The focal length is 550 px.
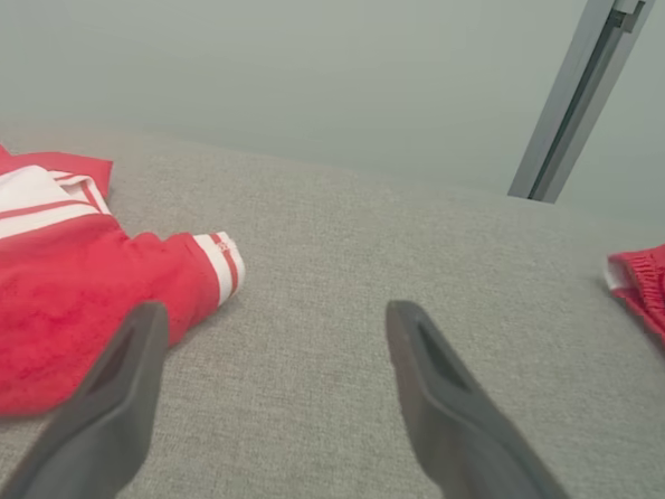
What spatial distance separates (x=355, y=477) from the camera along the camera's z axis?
0.19 metres

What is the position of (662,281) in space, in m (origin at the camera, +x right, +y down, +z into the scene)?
(0.171, 0.017, 0.298)

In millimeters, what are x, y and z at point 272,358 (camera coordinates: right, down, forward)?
(-25, 46, 227)

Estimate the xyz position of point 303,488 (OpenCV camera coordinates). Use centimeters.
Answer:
(-1.0, 8.1, 18.2)

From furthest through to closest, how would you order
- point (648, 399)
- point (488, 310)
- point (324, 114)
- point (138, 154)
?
1. point (324, 114)
2. point (138, 154)
3. point (488, 310)
4. point (648, 399)

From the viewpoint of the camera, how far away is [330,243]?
315mm

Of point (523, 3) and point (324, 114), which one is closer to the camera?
point (523, 3)

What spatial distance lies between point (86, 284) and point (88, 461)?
5.89 inches

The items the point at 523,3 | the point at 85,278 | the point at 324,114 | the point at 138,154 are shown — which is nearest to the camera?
the point at 85,278

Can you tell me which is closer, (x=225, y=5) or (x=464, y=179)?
(x=225, y=5)

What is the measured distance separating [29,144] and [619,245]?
40.6cm

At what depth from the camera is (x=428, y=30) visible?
65.4 centimetres

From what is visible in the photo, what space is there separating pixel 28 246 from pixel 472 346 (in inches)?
7.76

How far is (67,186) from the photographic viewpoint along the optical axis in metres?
0.27

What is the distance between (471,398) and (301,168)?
13.73 inches

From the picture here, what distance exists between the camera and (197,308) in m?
0.23

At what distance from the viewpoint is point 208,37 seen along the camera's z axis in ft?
2.19

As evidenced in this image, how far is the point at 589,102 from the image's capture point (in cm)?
70.0

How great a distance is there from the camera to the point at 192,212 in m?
0.32

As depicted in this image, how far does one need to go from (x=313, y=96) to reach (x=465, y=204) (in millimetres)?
348

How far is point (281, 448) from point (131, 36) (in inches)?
24.60

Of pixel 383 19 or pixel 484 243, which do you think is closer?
pixel 484 243

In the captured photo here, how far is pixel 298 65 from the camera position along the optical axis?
0.68 meters
